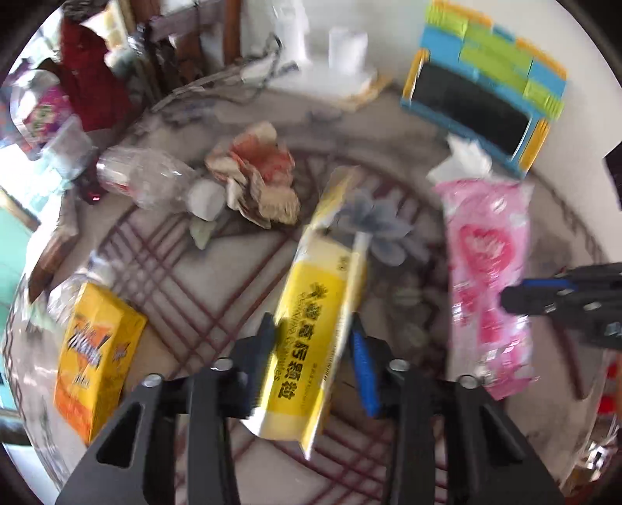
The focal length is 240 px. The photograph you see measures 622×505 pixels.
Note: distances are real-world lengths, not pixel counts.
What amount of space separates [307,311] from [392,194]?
14.7cm

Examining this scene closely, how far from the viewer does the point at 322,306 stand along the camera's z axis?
12.3cm

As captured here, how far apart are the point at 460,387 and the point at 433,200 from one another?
0.192 meters

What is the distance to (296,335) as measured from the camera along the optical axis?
0.114m

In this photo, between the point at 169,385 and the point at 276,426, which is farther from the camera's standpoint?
the point at 276,426

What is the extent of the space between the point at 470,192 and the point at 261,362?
0.178 metres

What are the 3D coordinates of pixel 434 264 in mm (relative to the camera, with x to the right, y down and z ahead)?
(103, 2, 181)

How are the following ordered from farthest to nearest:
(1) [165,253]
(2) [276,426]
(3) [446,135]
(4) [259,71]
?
(4) [259,71]
(3) [446,135]
(1) [165,253]
(2) [276,426]

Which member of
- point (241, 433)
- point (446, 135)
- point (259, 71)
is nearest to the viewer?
point (241, 433)

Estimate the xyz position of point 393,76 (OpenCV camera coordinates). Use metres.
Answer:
(0.136, -0.309, 0.291)

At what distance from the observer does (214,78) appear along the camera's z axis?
0.330m

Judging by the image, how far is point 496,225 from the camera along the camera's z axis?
5.35 inches

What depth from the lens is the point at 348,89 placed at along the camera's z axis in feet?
0.882

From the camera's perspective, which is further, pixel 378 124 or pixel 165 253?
pixel 378 124

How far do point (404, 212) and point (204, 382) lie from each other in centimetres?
19.9

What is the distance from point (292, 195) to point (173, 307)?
133mm

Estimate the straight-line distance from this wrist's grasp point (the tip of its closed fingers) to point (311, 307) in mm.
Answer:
14

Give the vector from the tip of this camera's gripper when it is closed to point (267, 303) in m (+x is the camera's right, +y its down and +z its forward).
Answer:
(-0.032, -0.004, 0.041)

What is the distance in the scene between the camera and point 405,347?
0.156 metres

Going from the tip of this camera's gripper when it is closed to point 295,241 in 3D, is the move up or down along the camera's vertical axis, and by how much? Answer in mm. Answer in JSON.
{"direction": "up", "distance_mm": 51}

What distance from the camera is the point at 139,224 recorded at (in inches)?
8.02

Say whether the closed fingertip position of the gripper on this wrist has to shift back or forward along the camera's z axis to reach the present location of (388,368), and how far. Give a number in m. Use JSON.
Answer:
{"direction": "back", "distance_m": 0.053}

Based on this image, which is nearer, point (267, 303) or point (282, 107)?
point (267, 303)

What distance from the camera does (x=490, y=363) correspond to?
0.109m

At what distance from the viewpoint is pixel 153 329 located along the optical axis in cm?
16.2

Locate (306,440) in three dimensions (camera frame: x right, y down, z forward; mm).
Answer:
(-3, 88, 93)

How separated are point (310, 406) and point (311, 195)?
0.553 ft
